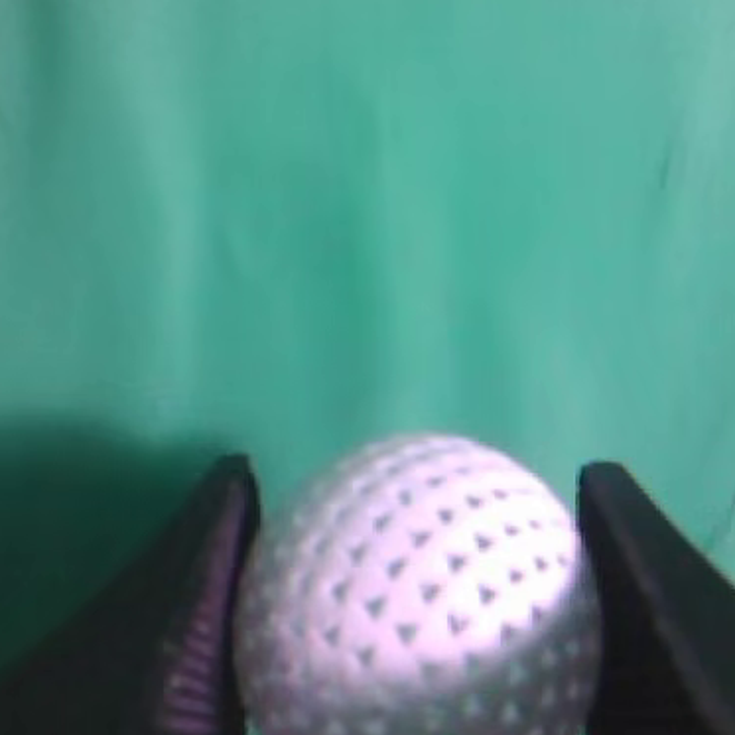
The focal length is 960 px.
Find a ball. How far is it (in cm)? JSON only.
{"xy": [418, 603], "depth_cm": 8.9}
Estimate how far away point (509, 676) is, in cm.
8.8
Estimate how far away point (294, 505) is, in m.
0.100
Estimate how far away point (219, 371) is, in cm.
19.0
